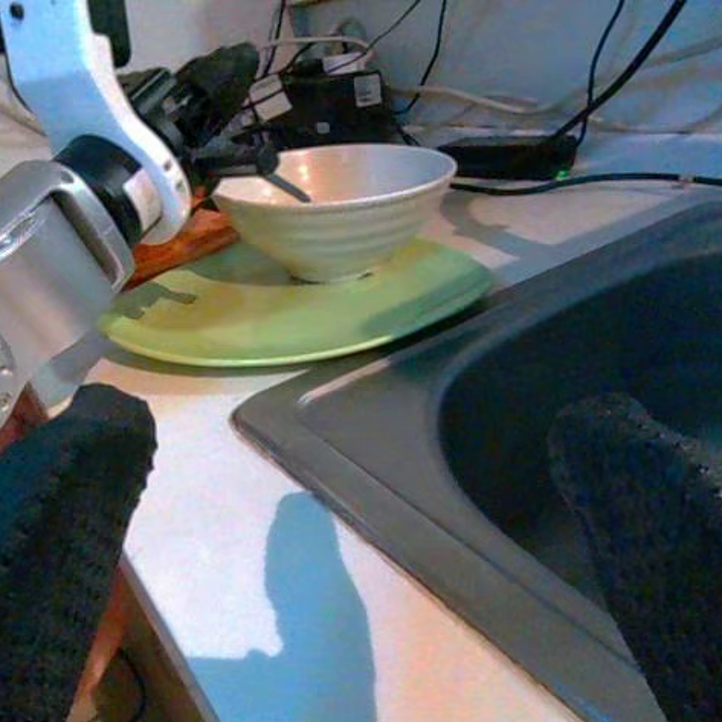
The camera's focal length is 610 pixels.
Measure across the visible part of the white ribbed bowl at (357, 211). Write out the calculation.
Physical span: about 12.7 cm
Edge pixels: (231, 220), (436, 206)
Span in the image = sqrt((436 - 231)^2 + (220 - 206)^2) = 205 px
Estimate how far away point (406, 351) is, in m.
0.314
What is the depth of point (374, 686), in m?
0.162
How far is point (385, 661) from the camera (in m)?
0.167
